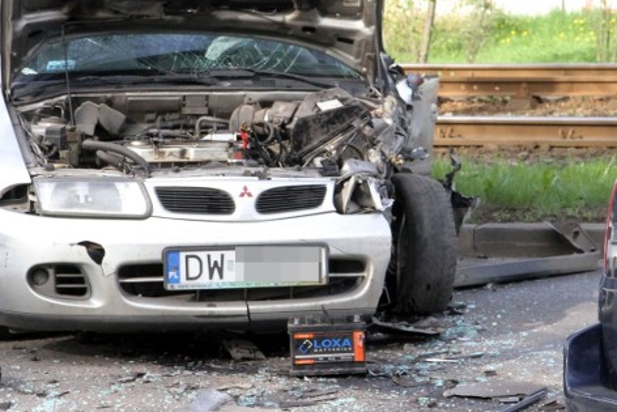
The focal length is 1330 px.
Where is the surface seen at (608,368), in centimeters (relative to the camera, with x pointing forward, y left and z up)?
(303, -69, -37)

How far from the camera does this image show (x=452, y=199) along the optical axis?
6.94m

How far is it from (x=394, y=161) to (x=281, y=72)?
41.7 inches

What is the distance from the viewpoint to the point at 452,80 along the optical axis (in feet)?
39.3

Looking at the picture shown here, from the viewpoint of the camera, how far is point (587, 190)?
8.35 metres

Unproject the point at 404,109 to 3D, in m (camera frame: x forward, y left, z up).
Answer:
(6.38, -0.46, 0.47)

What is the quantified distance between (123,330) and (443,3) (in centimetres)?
1496

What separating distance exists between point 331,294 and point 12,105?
1743 mm

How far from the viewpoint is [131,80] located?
6.64 m

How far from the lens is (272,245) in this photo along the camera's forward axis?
5.20 meters

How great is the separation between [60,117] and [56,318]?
4.29 feet

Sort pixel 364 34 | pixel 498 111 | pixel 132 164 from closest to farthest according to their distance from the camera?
1. pixel 132 164
2. pixel 364 34
3. pixel 498 111

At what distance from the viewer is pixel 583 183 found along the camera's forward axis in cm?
845

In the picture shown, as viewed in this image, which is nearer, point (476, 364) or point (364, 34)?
point (476, 364)

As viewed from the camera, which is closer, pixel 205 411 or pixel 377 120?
pixel 205 411

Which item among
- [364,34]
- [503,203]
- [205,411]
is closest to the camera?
[205,411]

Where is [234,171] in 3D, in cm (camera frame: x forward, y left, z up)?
(552, 30, 14)

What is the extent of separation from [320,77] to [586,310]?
178cm

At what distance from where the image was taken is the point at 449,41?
1849cm

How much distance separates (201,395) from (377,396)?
64 centimetres

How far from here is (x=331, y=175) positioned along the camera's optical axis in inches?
221

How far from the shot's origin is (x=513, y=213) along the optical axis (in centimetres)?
813

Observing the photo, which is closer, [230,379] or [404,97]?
[230,379]
